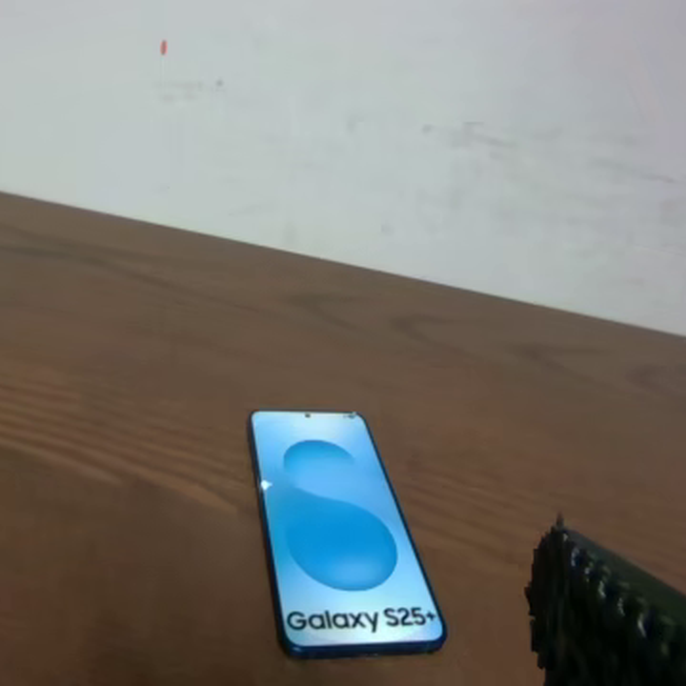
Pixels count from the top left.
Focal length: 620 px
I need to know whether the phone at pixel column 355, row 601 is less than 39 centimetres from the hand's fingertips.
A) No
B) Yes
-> B
